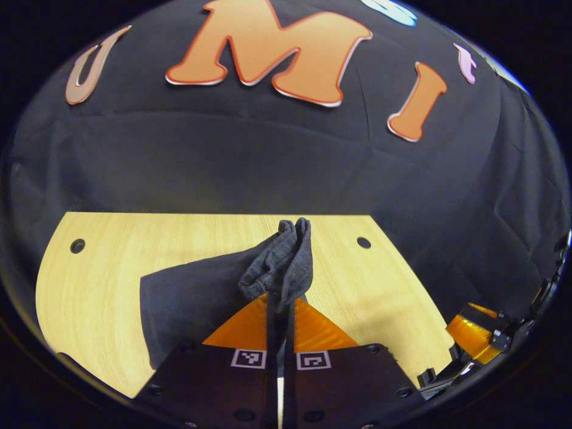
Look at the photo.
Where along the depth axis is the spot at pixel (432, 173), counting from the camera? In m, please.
0.639 meters
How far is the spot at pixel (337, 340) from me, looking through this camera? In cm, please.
7.9 centimeters
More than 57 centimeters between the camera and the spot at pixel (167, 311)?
no
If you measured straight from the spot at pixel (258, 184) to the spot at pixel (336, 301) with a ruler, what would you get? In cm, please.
39.4 centimeters
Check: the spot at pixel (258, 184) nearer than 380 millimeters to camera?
no
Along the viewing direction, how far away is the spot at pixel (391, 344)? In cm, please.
32.4 centimeters
